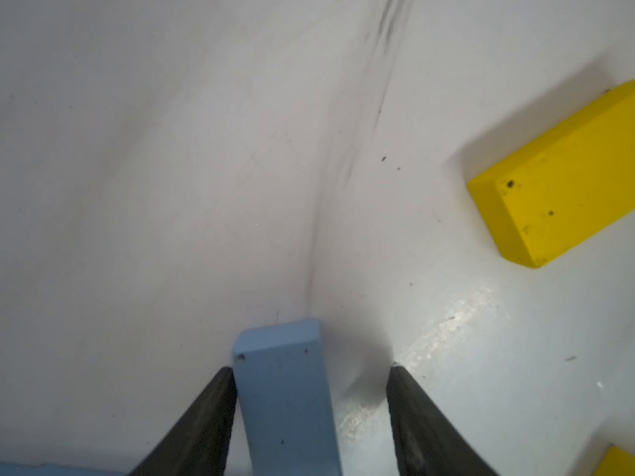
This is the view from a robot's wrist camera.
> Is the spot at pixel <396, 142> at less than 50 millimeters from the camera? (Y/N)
N
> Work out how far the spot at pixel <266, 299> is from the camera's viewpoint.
9.5 centimeters or so.
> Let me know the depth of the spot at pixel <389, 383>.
Somewhere near 9.8 centimeters.
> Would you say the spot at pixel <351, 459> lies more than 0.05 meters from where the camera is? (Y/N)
Y
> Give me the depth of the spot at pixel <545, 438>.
About 10.1 centimeters from the camera.
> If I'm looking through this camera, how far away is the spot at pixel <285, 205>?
Roughly 9.1 centimeters from the viewpoint.
